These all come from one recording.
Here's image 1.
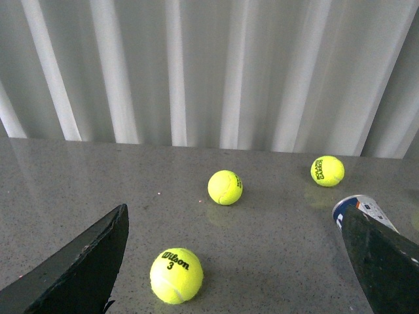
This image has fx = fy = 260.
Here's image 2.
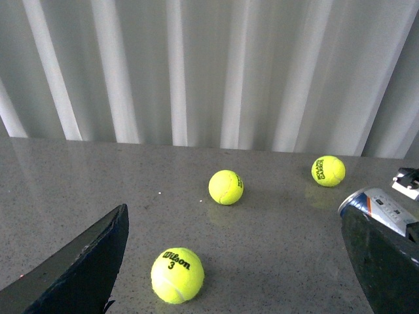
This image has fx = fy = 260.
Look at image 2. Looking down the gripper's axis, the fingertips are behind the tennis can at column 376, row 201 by 23 cm.
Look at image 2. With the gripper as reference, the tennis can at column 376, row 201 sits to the right.
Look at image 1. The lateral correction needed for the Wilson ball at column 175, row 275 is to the left.
